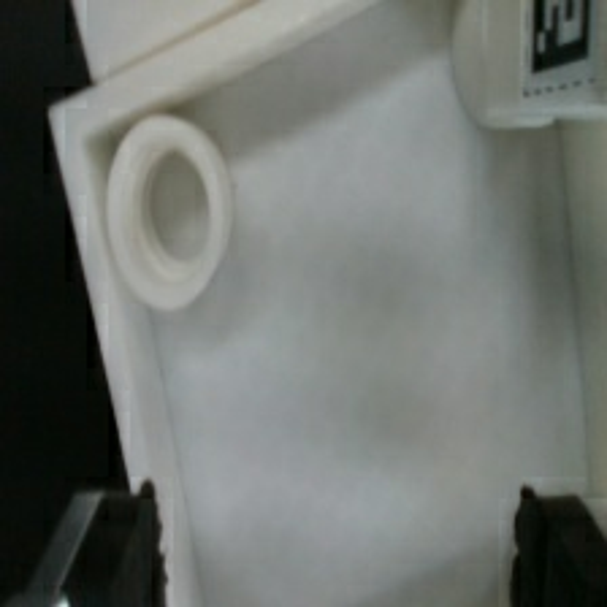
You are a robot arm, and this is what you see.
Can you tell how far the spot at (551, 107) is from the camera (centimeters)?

10.0cm

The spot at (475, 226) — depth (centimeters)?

15.6cm

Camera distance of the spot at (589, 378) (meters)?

0.160m

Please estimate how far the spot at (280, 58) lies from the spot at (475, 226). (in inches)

3.1in

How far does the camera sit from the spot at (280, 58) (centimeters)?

14.6cm

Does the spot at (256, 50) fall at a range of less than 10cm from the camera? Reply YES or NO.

NO

